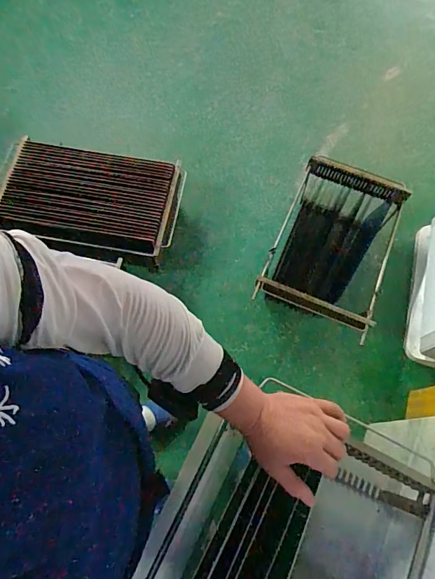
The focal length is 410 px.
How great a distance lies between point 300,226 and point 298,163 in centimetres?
36.8

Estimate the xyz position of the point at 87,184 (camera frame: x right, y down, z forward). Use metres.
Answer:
(-0.516, -0.417, 1.591)

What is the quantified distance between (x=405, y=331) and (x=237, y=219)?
0.84m

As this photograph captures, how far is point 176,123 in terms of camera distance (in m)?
2.06

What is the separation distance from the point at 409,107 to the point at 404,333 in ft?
3.70

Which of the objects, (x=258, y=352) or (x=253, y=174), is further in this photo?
(x=253, y=174)

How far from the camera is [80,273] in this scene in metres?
0.36

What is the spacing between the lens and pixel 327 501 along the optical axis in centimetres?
95.1

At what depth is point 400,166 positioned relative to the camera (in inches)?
75.68

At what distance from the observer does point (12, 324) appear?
0.30 meters

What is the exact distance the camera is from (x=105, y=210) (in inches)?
61.27

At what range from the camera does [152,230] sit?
1505 millimetres

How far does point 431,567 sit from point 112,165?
60.57 inches

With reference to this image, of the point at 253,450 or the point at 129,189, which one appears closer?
the point at 253,450

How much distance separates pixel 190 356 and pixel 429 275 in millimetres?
1407

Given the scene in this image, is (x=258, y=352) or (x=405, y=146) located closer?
(x=258, y=352)

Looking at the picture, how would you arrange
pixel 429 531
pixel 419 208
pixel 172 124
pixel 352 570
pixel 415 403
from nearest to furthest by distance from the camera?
pixel 429 531 < pixel 352 570 < pixel 415 403 < pixel 419 208 < pixel 172 124

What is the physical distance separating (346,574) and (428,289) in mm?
1054

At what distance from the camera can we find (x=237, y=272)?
170.5 cm

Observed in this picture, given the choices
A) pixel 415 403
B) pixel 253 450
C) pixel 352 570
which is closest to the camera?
pixel 253 450

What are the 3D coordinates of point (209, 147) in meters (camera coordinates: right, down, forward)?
(-0.038, -0.707, 1.998)

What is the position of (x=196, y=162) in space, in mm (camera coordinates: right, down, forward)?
(-102, -618, 1957)

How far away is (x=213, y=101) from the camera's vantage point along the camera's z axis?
2110 mm
